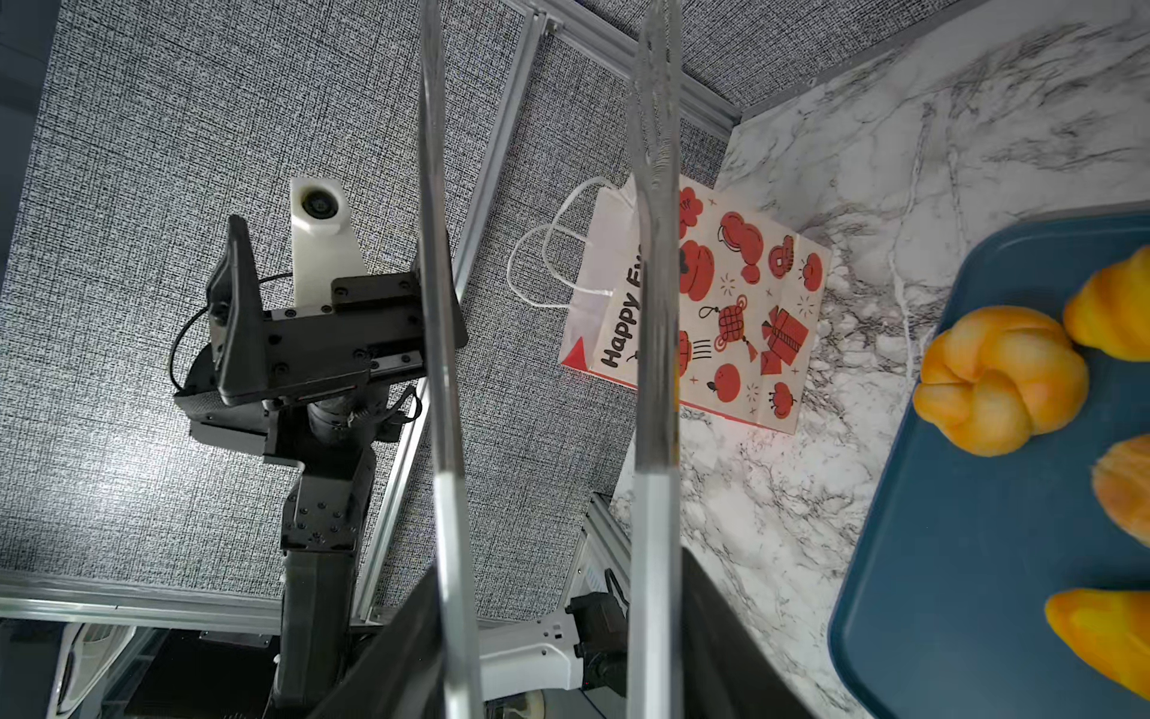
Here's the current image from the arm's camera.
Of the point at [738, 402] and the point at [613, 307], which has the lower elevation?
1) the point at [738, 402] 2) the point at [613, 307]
1) the point at [738, 402]
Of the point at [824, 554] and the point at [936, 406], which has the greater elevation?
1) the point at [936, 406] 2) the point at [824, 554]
1) the point at [936, 406]
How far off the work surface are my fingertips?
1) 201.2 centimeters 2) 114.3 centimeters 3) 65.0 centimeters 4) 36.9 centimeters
4) 36.9 centimeters
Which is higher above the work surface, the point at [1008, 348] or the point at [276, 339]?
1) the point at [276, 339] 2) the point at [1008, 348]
1) the point at [276, 339]
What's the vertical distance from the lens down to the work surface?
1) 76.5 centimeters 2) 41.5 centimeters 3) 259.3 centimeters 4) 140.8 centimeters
2) 41.5 centimeters
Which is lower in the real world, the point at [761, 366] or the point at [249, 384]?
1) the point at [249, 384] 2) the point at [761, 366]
2) the point at [761, 366]
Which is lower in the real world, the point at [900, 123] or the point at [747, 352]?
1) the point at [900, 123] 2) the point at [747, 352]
1) the point at [900, 123]
